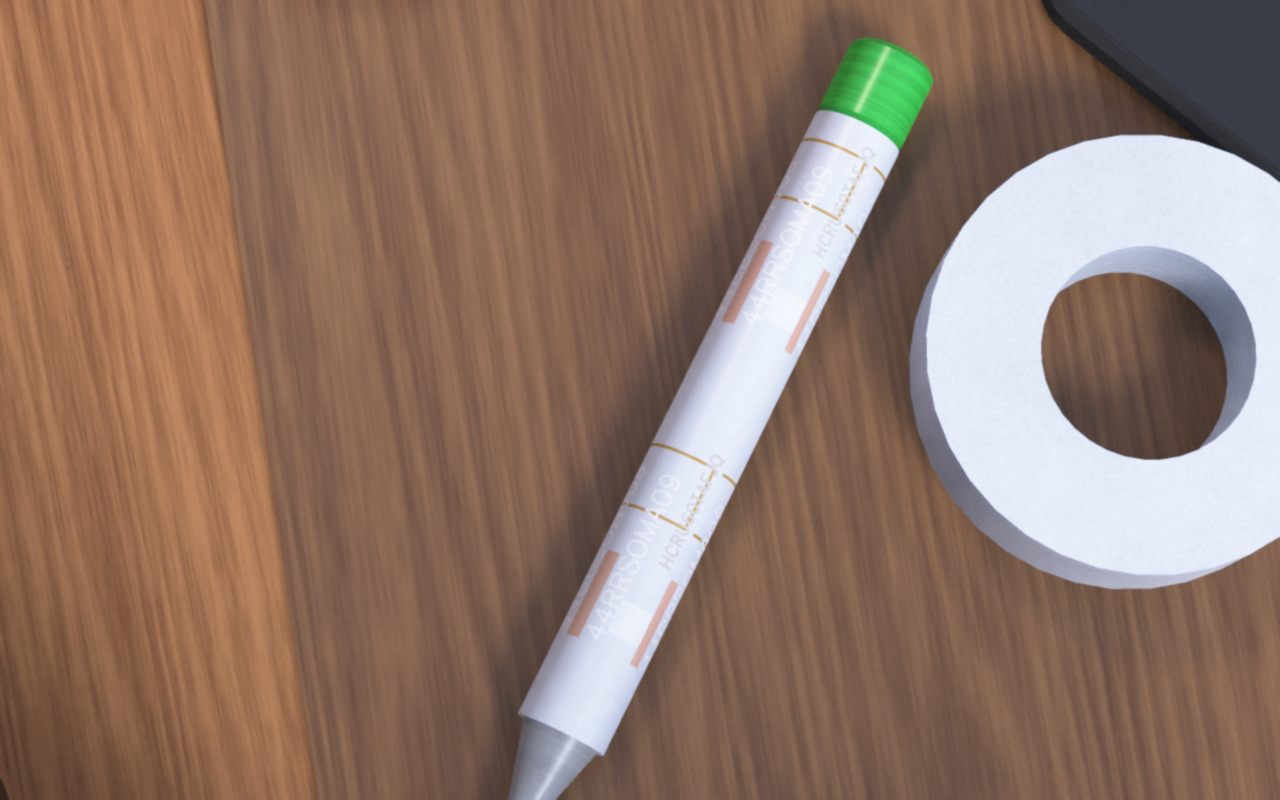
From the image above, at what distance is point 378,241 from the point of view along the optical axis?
1.655ft

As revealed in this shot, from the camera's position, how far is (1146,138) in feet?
1.619

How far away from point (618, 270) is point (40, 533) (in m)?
0.095

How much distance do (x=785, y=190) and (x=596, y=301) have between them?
3.3cm

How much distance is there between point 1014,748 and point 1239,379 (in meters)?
0.065

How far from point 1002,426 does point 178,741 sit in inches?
5.12

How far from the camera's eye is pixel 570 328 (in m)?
0.504

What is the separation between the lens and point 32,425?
19.62 inches

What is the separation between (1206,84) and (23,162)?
0.180 m

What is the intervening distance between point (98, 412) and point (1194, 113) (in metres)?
0.172

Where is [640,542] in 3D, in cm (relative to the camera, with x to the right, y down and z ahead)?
(0.0, 2.1, 48.5)

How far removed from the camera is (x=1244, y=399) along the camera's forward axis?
0.491 meters

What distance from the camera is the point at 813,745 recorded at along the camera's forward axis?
495mm

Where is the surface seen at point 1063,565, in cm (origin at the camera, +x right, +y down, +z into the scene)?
(6.2, 2.4, 49.1)

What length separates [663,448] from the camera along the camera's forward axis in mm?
489

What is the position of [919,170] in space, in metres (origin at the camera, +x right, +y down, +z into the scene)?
(0.043, -0.035, 0.511)

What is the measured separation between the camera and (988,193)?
20.10 inches

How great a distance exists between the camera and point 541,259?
19.89 inches
